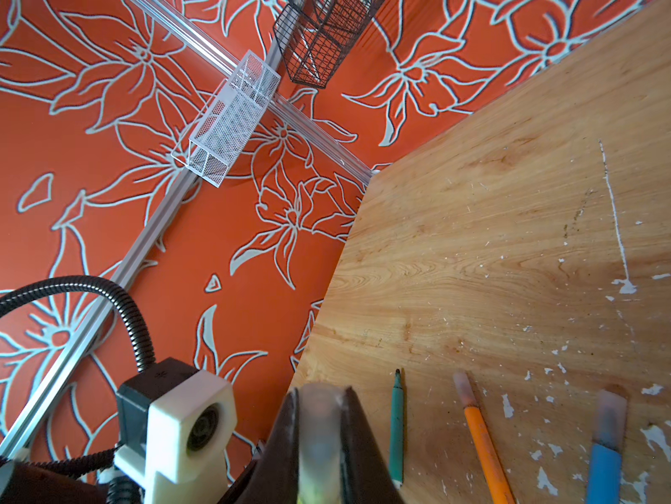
### Find the depth of the spot at pixel (x=587, y=141). Use mm.
342 mm

### am i right that the spot at pixel (x=13, y=451) is further from camera than the spot at pixel (x=410, y=398)
(Y/N)
Y

### distance camera the spot at pixel (x=516, y=234)
Use mm.
361 mm

### How far is the spot at pixel (x=158, y=283) from where the picture was taken, in mm?
594 mm

### Which is nearer to the camera, would you say: the spot at pixel (x=430, y=40) or the spot at pixel (x=491, y=416)?
the spot at pixel (x=491, y=416)

### need distance the spot at pixel (x=410, y=398) to the spot at pixel (x=516, y=234)
Use mm.
235 mm

